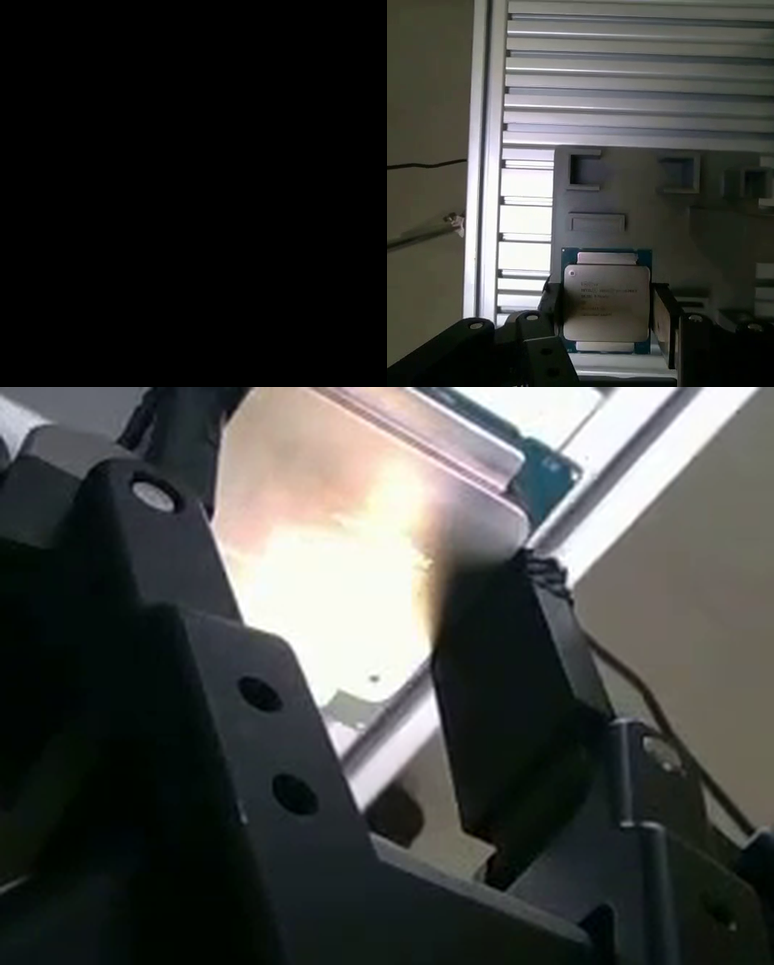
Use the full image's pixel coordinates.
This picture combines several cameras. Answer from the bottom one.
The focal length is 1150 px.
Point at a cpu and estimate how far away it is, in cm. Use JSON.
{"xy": [366, 535], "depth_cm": 14.4}
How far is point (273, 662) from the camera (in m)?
0.090
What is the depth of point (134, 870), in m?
0.077
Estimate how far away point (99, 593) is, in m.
0.096
